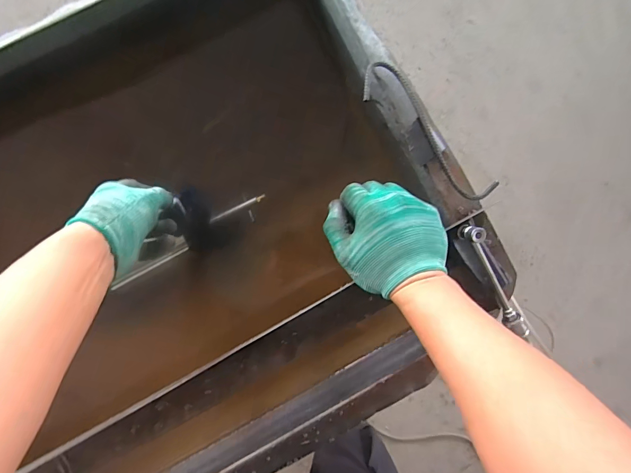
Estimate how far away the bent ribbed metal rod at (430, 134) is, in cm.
43.2
